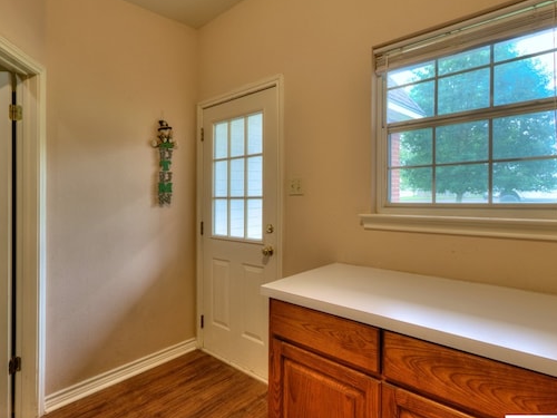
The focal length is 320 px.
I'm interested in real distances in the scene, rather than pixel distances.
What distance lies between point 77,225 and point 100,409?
3.59 feet

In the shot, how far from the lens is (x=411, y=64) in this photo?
1.61 m

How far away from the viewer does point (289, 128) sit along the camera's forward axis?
1991 mm

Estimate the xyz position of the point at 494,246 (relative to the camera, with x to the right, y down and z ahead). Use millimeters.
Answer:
(870, 154, 1389)

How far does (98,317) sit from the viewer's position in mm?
1973

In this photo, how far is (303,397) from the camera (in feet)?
4.04

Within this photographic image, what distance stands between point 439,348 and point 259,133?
162 cm

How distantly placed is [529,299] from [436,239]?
1.28 ft

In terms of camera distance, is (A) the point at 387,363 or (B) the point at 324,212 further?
(B) the point at 324,212

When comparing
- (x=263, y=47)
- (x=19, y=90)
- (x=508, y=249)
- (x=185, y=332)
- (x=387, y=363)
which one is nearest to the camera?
(x=387, y=363)

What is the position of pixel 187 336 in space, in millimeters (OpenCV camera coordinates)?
(-746, 1030, 2519)

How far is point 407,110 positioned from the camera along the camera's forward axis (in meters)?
1.66

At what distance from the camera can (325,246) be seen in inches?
73.3

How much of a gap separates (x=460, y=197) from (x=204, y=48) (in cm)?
212

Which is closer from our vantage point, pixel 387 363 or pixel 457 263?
pixel 387 363

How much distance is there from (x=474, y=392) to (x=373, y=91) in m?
1.35

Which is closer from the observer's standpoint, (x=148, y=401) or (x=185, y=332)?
(x=148, y=401)

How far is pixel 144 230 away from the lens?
2.21 metres

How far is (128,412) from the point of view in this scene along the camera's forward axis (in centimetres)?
175

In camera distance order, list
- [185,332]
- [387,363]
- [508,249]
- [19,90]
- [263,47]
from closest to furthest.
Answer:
1. [387,363]
2. [508,249]
3. [19,90]
4. [263,47]
5. [185,332]

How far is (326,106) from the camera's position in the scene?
183 centimetres

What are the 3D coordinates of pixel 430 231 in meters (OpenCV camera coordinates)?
(0.68, 0.10, 1.52)

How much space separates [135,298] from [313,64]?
1.94 m
